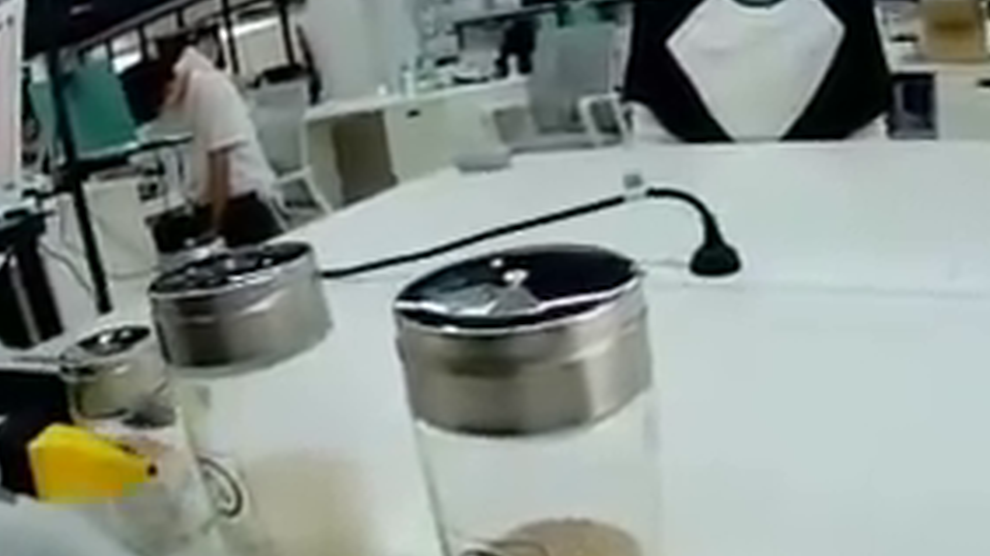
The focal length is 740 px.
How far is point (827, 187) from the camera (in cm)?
69.5
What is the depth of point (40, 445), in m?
0.237
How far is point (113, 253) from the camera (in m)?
2.112
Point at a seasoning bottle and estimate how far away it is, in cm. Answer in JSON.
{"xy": [522, 340], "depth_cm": 13.7}
